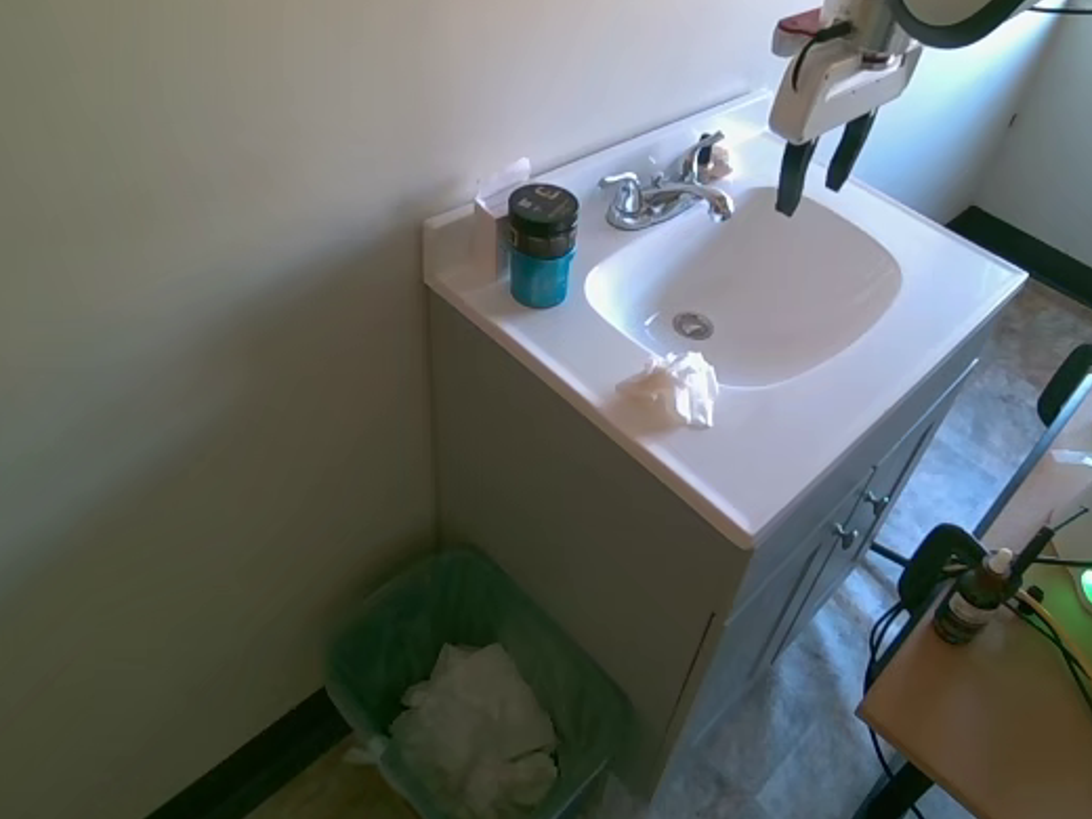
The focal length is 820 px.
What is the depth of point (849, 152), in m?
0.846
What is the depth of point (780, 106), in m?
0.716
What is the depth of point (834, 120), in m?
0.752
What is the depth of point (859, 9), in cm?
68.9
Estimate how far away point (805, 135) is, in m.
0.725
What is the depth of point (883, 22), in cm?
69.0
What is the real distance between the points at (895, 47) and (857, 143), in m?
0.140
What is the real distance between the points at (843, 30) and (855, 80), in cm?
5.6
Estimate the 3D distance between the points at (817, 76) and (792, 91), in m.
0.025
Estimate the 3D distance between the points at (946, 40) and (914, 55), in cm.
22.1
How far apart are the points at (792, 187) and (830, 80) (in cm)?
12.2
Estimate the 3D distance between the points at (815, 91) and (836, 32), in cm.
5.3
